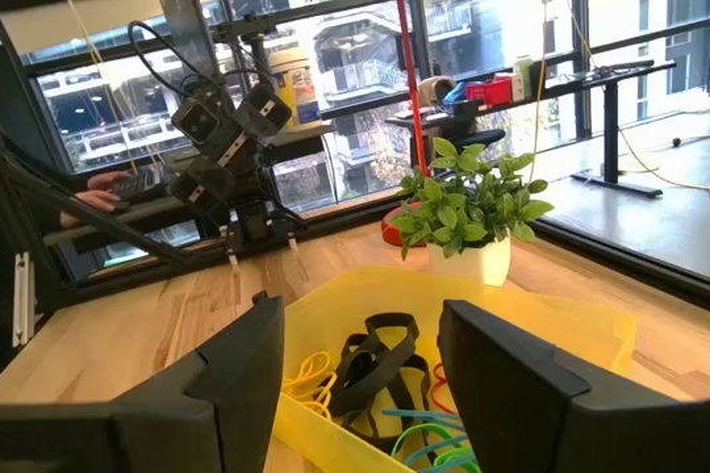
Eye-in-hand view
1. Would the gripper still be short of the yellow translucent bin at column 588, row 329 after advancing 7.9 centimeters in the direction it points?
yes
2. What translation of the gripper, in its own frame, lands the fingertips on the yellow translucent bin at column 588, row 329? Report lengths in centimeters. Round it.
right 19; down 12; forward 18
